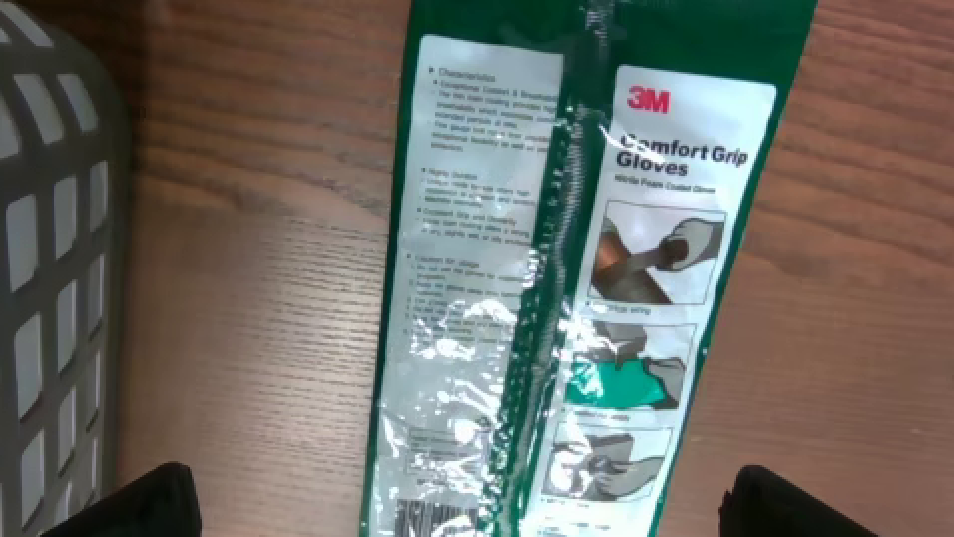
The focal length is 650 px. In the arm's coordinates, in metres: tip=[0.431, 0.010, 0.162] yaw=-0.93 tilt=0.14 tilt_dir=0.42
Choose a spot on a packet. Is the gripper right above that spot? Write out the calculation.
Packet: at (581, 272)
Going straight down, the gripper lands at: (438, 229)
Gap right in the image ~ 0.054 m
Gap up in the image ~ -0.016 m
Image right, in the arm's axes = (cos(yaw), sin(yaw)) = (cos(-0.93), sin(-0.93)) = (0.598, -0.802)
Image up, in the arm's axes = (-sin(yaw), cos(yaw)) = (0.802, 0.598)
Move = gap right * image right + gap up * image up = 0.054 * (0.598, -0.802) + (-0.016) * (0.802, 0.598) = (0.019, -0.053) m
Target = tip + move = (0.431, 0.010) + (0.019, -0.053) = (0.450, -0.043) m
Length of the move = sqrt(0.019**2 + (-0.053)**2) = 0.056 m
Lined up (within 0.02 m)? 0.056 >= 0.02, so no
